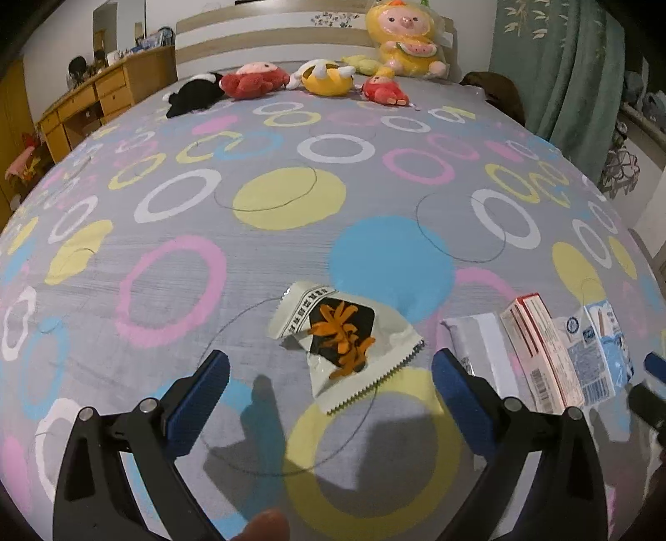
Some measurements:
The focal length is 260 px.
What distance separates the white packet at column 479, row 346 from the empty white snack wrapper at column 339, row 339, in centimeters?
9.0 cm

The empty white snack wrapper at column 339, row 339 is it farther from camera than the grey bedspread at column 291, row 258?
nope

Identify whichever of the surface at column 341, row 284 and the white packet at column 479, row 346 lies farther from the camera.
the surface at column 341, row 284

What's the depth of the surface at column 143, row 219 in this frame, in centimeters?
21.6 cm

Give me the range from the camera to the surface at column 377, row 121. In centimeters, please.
40.8 cm

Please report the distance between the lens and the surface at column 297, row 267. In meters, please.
0.183 m

